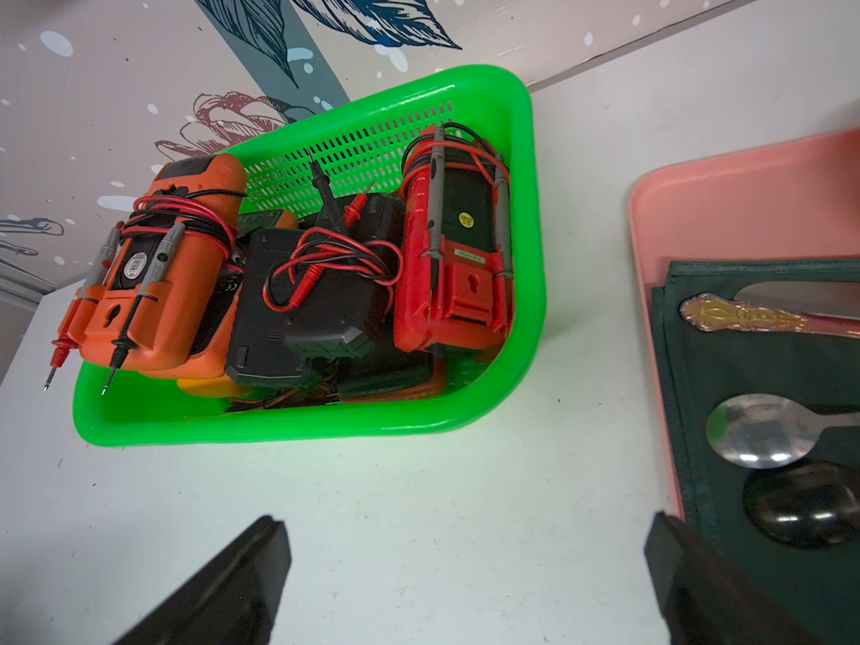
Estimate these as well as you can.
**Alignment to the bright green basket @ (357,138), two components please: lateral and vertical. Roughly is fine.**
100 mm to the left, 69 mm up

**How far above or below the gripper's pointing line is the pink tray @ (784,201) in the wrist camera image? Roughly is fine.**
36 mm up

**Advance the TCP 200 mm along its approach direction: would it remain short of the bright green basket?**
yes

